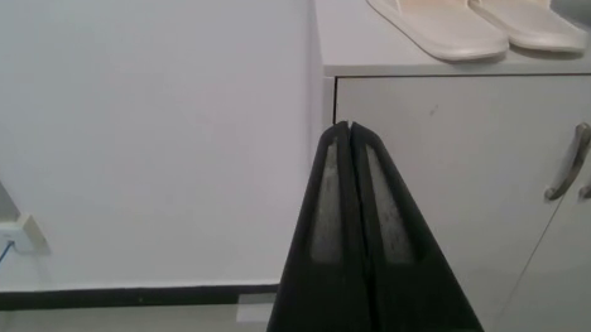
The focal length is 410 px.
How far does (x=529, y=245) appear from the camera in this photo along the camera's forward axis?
41.1cm

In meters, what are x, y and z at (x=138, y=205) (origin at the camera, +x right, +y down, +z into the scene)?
(-0.255, 0.063, 0.682)

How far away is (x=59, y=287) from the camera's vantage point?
809 mm

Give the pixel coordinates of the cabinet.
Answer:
[443,136]

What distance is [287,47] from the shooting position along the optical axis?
20.49 inches

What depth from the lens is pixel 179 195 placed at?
26.38 inches

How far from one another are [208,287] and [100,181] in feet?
0.976

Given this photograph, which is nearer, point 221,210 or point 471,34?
point 471,34

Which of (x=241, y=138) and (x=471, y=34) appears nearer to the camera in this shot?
(x=471, y=34)

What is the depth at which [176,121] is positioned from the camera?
23.12 inches

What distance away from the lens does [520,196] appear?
363 millimetres

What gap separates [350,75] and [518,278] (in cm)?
32.9

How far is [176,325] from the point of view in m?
0.820

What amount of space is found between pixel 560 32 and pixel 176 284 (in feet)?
2.467

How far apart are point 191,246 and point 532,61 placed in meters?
0.626

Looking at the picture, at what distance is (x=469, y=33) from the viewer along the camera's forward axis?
284mm

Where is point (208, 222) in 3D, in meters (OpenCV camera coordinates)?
(-0.147, 0.096, 0.711)
